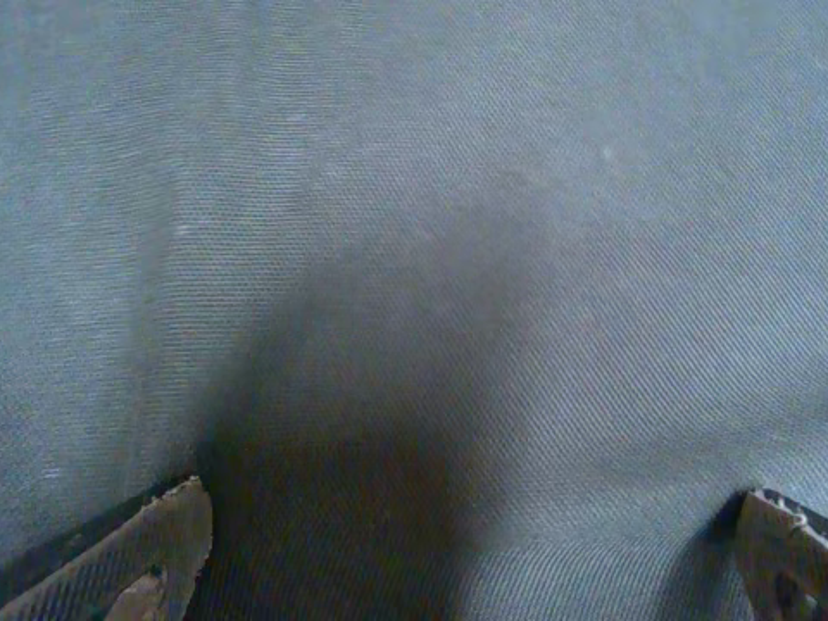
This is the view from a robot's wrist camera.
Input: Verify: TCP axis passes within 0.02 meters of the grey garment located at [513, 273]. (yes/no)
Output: no
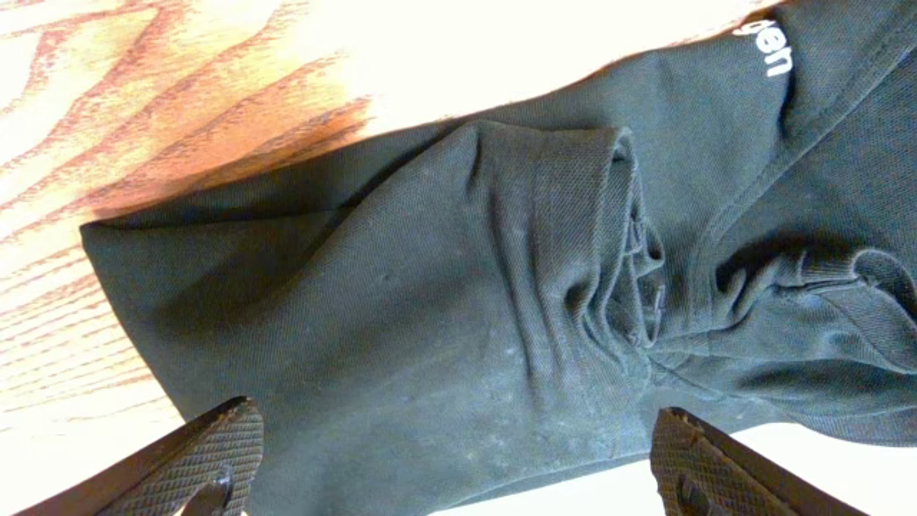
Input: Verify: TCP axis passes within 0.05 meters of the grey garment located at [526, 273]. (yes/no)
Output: yes
